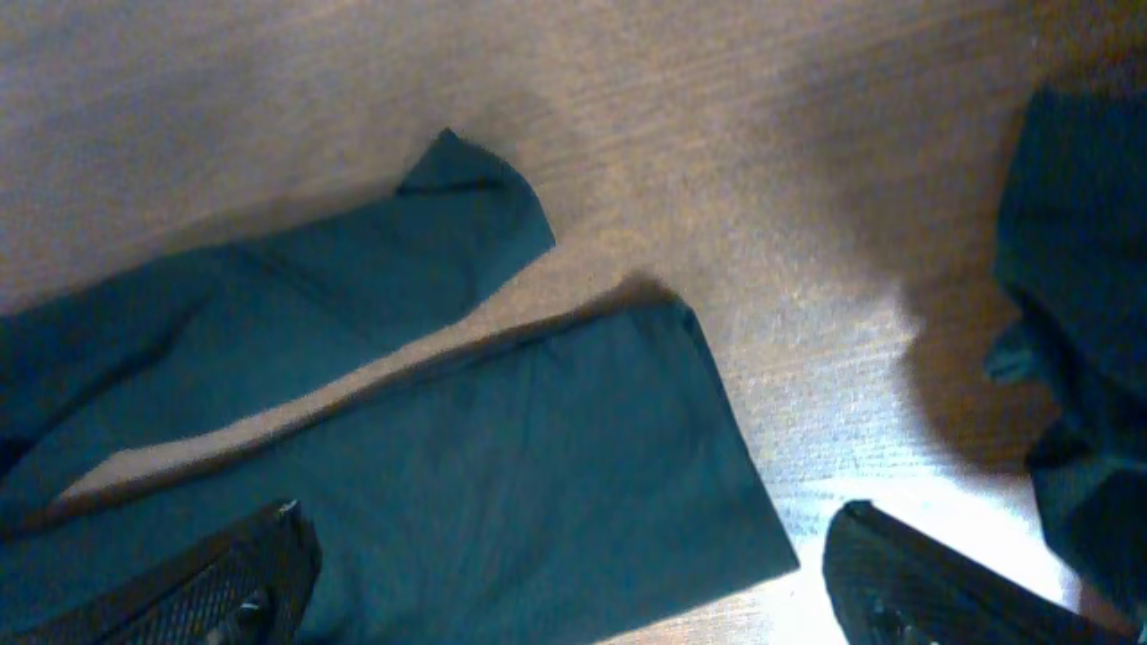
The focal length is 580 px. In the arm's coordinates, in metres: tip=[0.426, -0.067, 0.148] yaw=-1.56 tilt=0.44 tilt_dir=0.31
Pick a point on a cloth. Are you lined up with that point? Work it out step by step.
Cloth: pixel (1072, 208)
Going straight down, the gripper lands at: (619, 400)
Offset right in the picture ≈ 0.144 m
Offset up in the picture ≈ 0.070 m
Picture right, in the arm's axes = (cos(yaw), sin(yaw)) = (cos(-1.56), sin(-1.56)) = (0.011, -1.000)
Picture up, in the arm's axes = (-sin(yaw), cos(yaw)) = (1.000, 0.011)
Move = offset right × picture right + offset up × picture up = 0.144 × (0.011, -1.000) + 0.070 × (1.000, 0.011) = (0.072, -0.143) m
Goal = tip + move = (0.426, -0.067) + (0.072, -0.143) = (0.498, -0.210) m
Distance to move = √(0.072² + (-0.143)²) = 0.160 m
Lined up (within 0.02 m)? 0.160 ≥ 0.02, so no
